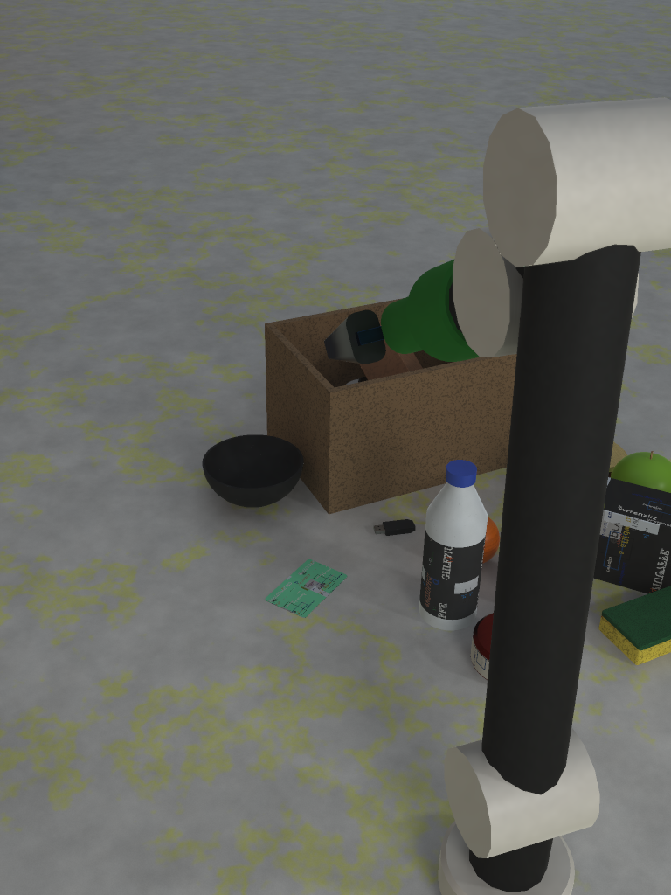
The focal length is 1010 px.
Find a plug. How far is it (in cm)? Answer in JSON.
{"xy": [395, 527], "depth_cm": 120.0}
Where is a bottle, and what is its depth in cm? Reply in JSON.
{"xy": [453, 551], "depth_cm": 100.6}
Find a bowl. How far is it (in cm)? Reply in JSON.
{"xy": [252, 469], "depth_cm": 129.7}
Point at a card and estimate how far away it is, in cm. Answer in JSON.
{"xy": [306, 588], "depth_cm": 111.4}
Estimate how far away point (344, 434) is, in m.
1.183
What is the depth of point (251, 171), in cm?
240.6
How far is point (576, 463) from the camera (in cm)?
58.0
